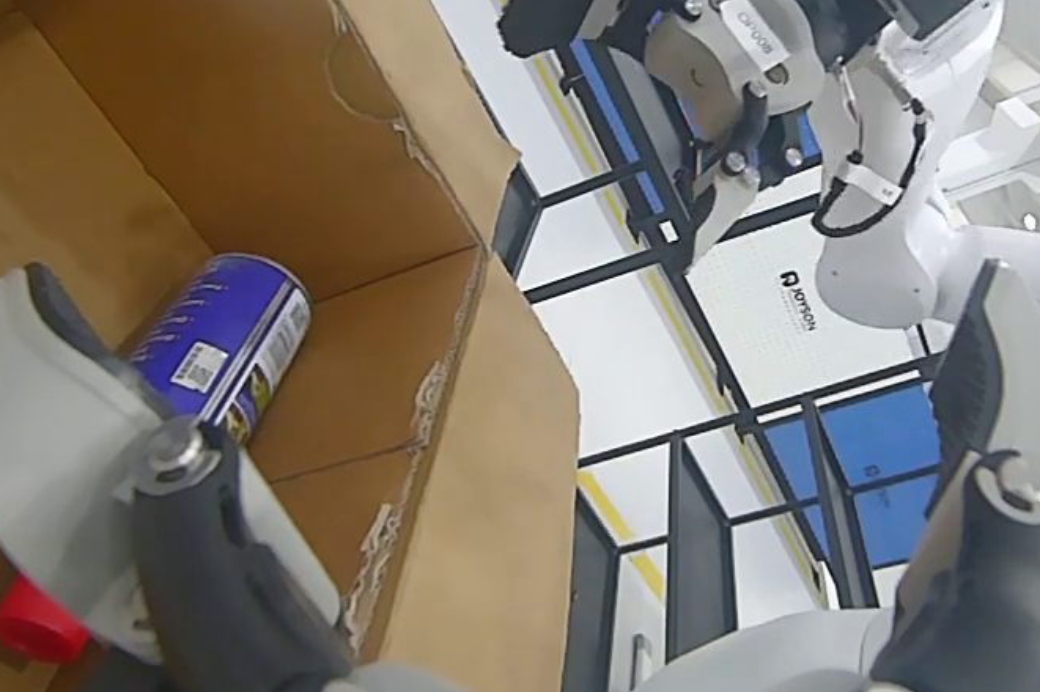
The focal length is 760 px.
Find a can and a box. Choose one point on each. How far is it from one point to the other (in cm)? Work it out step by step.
Can: at (221, 348), depth ~ 33.8 cm
Box: at (95, 43), depth ~ 36.6 cm
Difference in the image plane ~ 16.7 cm
Depth difference = 36.6 - 33.8 = 2.8 cm
Straight-line distance = sqrt(difference in the image plane**2 + depth difference**2) = sqrt(16.7**2 + 2.8**2) = 16.9 cm
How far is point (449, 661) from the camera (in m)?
0.265
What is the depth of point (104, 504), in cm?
8.2
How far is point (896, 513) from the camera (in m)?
2.974
